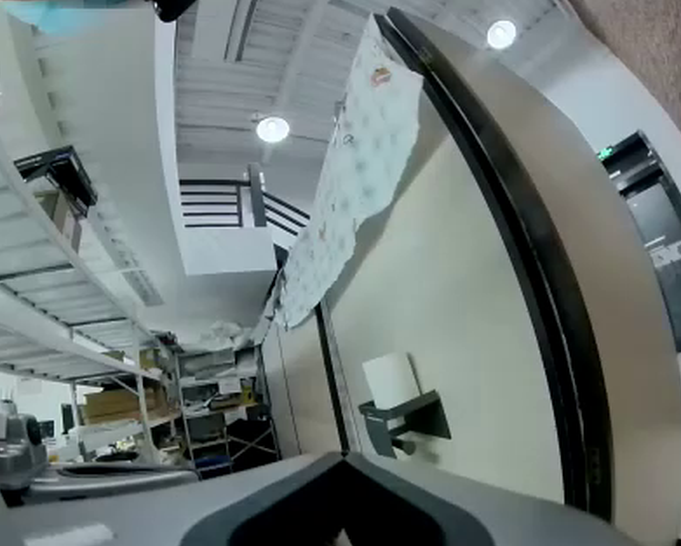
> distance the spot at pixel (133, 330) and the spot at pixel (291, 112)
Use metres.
about 4.02m
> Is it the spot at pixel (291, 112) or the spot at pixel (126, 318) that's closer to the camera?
the spot at pixel (126, 318)
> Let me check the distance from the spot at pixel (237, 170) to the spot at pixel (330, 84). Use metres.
about 2.06m
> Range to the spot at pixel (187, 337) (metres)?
about 3.27m
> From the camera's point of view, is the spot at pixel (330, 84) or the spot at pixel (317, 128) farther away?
the spot at pixel (317, 128)
